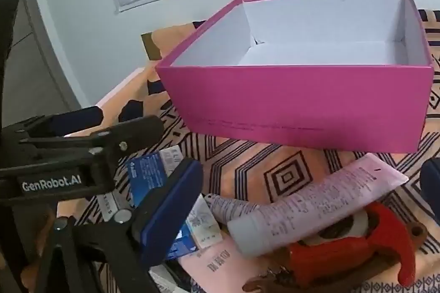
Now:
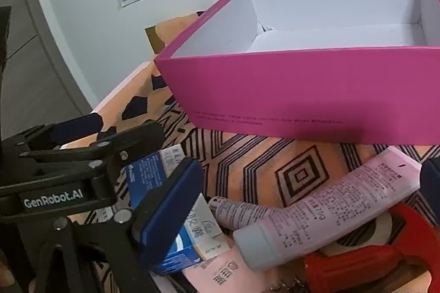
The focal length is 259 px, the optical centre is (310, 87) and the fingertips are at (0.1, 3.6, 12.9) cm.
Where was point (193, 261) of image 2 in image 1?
[189, 249]
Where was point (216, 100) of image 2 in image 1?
[210, 107]
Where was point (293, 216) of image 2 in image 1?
[280, 209]
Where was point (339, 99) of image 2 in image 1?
[322, 109]
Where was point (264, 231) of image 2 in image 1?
[254, 221]
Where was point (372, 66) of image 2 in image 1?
[351, 81]
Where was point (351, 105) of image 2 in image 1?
[333, 115]
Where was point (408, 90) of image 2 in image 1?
[383, 103]
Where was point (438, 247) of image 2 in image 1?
[408, 241]
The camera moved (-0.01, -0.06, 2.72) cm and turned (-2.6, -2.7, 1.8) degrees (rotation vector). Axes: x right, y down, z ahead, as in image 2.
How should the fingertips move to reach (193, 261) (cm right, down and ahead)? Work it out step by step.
In image 1: (189, 249)
Lens distortion: too large to triangulate
Depth ~ 13.6 cm
Right of the camera ~ -8.1 cm
Down from the camera ~ 12.1 cm
Offset = (right, down, depth) - fingertips = (-8.1, 12.1, 13.6) - (0.1, 3.6, 12.9) = (-8.2, 8.5, 0.7) cm
Is that point where the fingertips would close? no
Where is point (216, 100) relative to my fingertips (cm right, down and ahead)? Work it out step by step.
In image 1: (210, 107)
Lens distortion: small
Without the rotation = (210, 107) rotated by (2.6, 2.7, -1.8) degrees = (225, 98)
Disparity in x = 225 - 216 = 9 px, too small to triangulate
Depth ~ 25.1 cm
Right of the camera ~ -9.6 cm
Down from the camera ~ 1.4 cm
Offset = (right, down, depth) - fingertips = (-9.6, 1.4, 25.1) - (0.1, 3.6, 12.9) = (-9.7, -2.2, 12.2) cm
Is that point where the fingertips would close? no
